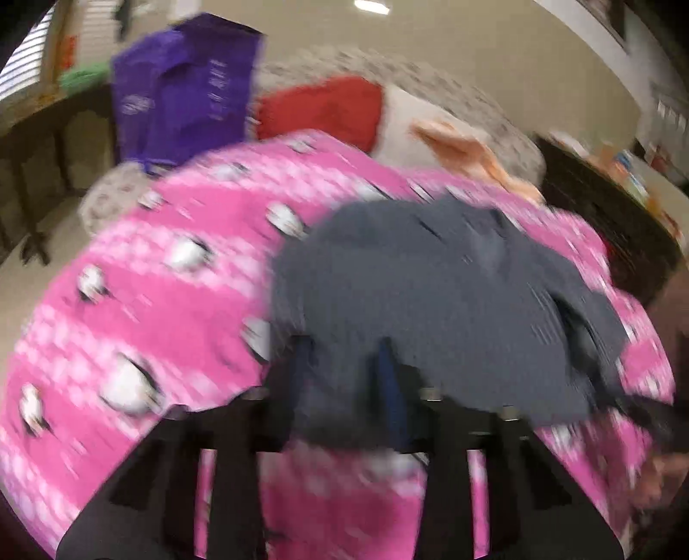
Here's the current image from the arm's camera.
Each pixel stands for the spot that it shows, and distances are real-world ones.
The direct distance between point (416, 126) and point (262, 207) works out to 62.1 cm.
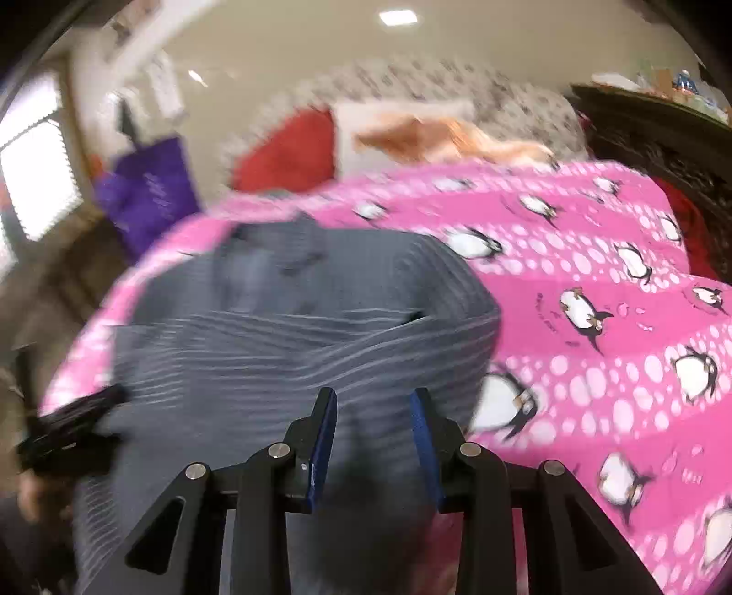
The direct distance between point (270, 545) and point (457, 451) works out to 5.3 cm.
